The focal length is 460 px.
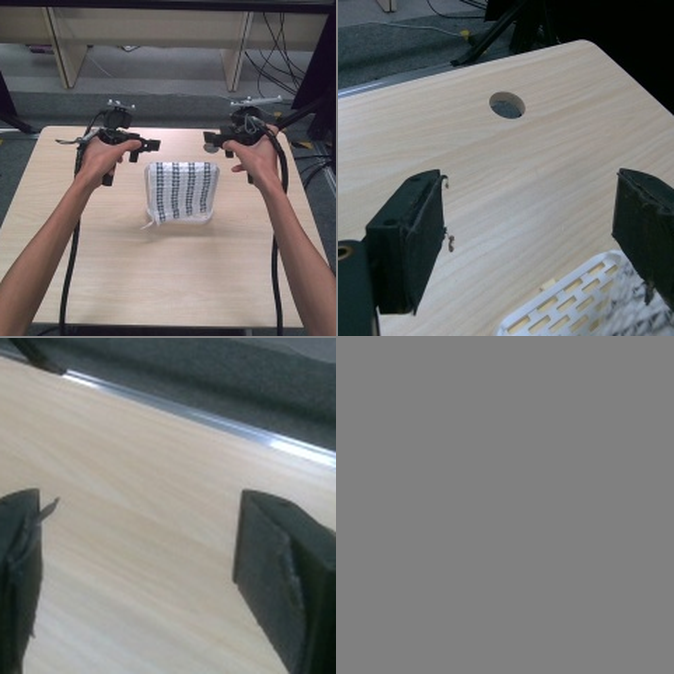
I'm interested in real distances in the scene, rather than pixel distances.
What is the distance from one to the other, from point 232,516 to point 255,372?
1180 millimetres

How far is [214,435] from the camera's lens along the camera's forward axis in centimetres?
42.8

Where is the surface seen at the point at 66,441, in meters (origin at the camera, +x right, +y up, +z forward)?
(-0.098, 0.062, 0.424)

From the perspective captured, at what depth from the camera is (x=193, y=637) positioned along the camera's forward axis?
0.313m

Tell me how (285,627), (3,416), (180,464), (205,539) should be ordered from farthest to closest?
(3,416) > (180,464) > (205,539) > (285,627)

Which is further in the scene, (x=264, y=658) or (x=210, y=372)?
(x=210, y=372)

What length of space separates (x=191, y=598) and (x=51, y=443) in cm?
20.1

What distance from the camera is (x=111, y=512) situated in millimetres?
375

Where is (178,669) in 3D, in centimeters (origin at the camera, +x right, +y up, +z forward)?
(0.6, -10.5, 30.0)

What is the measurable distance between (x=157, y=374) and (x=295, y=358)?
432 mm

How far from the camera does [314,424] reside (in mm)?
1319

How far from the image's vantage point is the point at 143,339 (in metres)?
1.577

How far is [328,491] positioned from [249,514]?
1.042ft

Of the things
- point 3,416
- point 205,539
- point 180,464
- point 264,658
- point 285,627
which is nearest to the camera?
point 285,627

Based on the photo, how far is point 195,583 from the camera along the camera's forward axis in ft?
1.107

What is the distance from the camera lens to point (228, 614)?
32.3 cm

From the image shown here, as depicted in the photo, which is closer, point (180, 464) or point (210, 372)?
point (180, 464)

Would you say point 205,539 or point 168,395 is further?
point 168,395

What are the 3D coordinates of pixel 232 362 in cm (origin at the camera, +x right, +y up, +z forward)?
(20.1, 46.2, 148.9)

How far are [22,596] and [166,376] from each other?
1.444 metres

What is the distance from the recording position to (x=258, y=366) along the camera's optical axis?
4.824 feet

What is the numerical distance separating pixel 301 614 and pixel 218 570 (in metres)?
0.272

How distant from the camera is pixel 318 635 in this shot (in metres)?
0.072
